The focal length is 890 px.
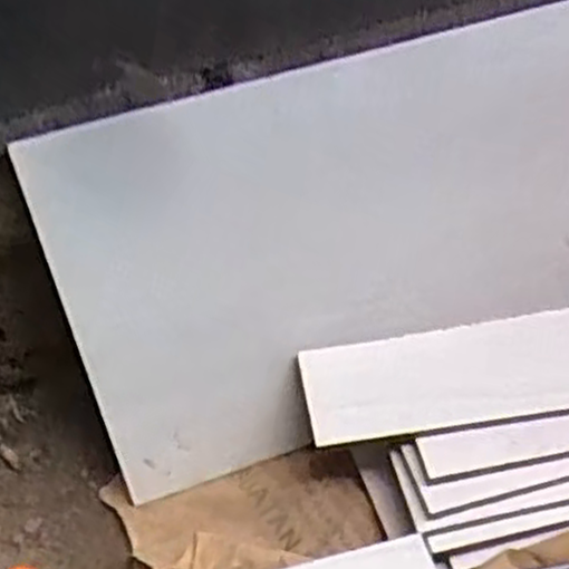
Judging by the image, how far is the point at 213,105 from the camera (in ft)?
2.190

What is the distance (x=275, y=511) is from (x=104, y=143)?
12.07 inches

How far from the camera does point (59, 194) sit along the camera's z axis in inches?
25.89

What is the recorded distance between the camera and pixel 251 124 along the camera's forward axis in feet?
2.241

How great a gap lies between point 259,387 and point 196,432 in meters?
0.065

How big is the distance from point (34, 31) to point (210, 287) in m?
0.225

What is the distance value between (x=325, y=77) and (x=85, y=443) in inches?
14.56

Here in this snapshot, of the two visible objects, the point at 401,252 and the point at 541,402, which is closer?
the point at 541,402

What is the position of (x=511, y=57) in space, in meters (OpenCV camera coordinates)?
(0.184, -0.183, 0.722)

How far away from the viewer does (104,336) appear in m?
0.689

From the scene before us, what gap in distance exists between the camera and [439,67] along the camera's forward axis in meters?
0.708

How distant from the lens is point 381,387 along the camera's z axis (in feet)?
2.216

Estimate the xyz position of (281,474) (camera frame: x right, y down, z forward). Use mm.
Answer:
(-2, 155, 719)

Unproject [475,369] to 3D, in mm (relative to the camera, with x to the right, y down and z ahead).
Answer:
(150, 67, 687)

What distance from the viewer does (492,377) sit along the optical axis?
681 millimetres

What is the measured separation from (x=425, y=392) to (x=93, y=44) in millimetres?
345

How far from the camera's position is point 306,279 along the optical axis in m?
0.739

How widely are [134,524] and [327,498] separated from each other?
15.4 cm

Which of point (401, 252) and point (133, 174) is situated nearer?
point (133, 174)

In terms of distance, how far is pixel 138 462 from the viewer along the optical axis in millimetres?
714
